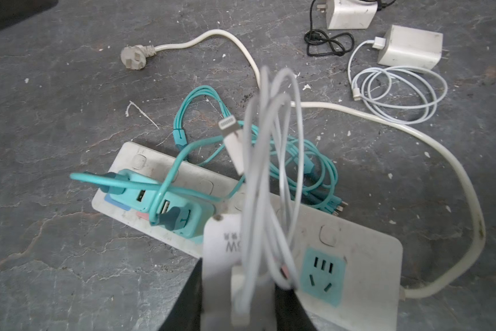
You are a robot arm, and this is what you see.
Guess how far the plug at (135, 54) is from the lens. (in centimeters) It's about 28.1cm away.
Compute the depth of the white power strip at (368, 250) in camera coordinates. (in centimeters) Roughly 16.6cm from the viewpoint.
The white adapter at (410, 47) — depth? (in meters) I'd say 0.237m.
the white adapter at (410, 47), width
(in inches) About 1.8in.
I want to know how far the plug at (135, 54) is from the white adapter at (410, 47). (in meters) About 0.368m apart.
